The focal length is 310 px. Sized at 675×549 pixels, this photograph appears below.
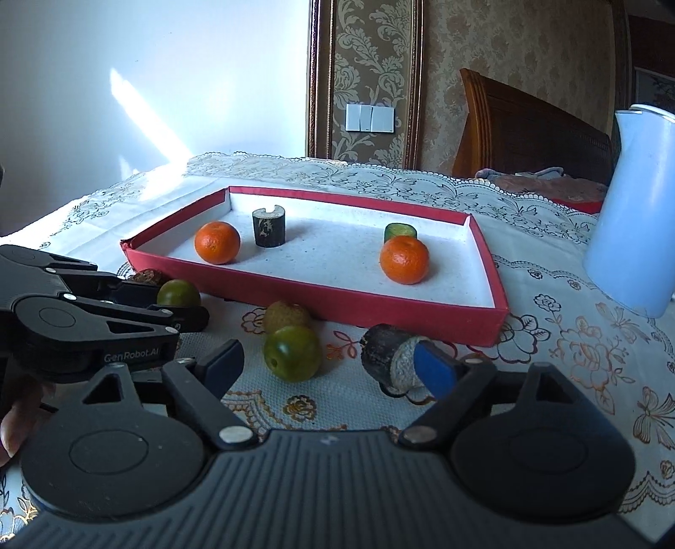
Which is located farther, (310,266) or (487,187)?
(487,187)

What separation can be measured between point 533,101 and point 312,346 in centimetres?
163.2

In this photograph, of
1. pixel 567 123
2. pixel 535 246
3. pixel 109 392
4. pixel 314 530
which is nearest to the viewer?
pixel 314 530

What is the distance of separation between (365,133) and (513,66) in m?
0.91

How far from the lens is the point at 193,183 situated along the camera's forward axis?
536 millimetres

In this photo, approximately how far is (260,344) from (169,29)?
38.86 inches

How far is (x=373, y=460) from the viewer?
49 millimetres

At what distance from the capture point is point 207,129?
85.0cm

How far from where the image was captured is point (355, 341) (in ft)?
0.68

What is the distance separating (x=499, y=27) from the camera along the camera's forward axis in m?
0.94

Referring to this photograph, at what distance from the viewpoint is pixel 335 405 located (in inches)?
6.42

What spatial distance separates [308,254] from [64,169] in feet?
3.17

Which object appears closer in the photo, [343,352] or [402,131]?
[343,352]

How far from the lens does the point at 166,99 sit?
76.2cm

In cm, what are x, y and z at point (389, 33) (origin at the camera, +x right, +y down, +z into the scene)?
(20.4, -76.4, 80.7)

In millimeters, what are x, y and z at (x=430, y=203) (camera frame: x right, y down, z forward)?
(162, -100, 468)

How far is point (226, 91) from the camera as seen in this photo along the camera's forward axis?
31.70 inches

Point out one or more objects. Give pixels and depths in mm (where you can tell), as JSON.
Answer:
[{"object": "lace-covered bench", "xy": [570, 363]}, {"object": "shallow red cardboard tray", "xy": [321, 298], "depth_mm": 208}, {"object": "green round fruit", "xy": [292, 354], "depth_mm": 166}, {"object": "yellowish fruit", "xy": [287, 317], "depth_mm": 194}, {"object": "pale blue kettle", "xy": [633, 211]}]
